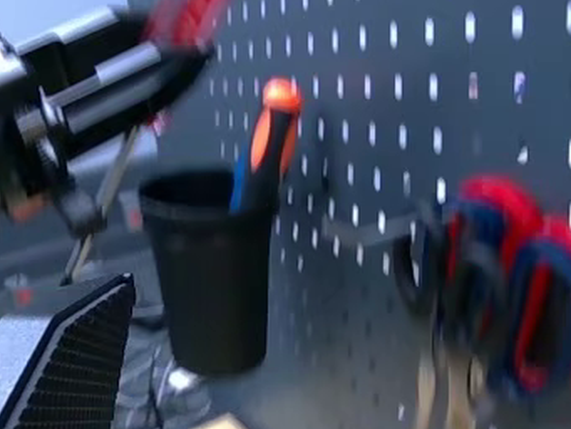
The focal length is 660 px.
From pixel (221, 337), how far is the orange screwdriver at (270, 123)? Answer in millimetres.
128 millimetres
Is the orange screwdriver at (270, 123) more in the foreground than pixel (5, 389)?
no
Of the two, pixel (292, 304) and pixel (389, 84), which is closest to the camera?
pixel (389, 84)
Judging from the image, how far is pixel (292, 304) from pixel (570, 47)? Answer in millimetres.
290 millimetres
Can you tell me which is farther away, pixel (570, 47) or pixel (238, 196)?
pixel (238, 196)
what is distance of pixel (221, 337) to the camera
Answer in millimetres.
378 millimetres
